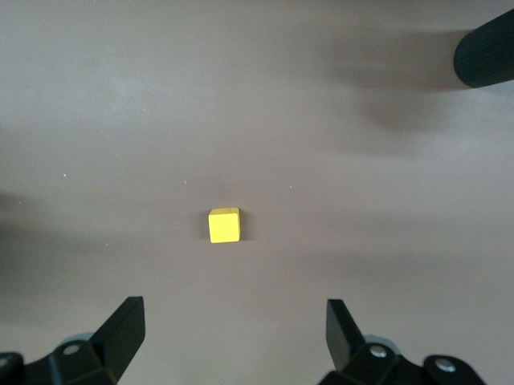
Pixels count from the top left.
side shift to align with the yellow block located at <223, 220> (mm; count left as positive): 45
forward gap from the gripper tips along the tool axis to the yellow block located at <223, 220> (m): 0.36
